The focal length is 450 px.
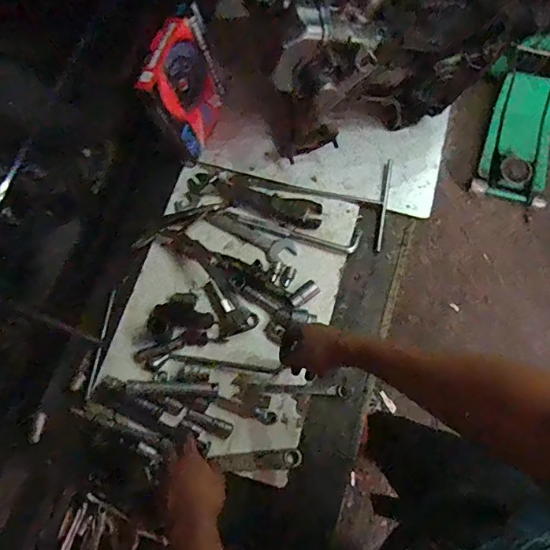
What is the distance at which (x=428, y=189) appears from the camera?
880 mm

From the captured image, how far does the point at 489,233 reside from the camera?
155.1 centimetres

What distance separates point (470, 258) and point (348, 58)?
1068 millimetres

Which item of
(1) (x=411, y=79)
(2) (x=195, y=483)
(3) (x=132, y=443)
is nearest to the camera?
(2) (x=195, y=483)

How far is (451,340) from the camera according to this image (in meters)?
1.50

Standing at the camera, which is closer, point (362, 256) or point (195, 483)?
point (195, 483)

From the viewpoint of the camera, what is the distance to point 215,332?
2.584 ft

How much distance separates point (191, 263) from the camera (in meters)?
0.82

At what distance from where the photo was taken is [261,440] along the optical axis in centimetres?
73.9

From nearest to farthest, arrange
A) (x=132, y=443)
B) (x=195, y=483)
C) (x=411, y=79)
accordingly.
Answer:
1. (x=195, y=483)
2. (x=132, y=443)
3. (x=411, y=79)

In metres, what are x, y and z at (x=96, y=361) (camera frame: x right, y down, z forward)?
(-0.306, 0.148, 0.774)

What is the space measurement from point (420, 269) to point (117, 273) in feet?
3.36

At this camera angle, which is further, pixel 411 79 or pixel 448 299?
pixel 448 299

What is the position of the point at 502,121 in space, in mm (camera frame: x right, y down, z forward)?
(793, -535, 1576)

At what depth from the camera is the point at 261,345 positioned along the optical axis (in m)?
0.79

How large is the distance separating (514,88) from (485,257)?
61.4cm

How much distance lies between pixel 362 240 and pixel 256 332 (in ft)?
0.86

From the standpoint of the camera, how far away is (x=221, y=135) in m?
0.93

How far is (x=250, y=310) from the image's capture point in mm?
804

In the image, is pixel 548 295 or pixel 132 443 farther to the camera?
pixel 548 295

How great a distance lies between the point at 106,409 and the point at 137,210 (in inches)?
14.76

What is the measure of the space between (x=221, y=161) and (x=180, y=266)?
0.24m

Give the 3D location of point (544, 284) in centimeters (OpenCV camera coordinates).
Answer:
(92.2, 3.1, 154.3)
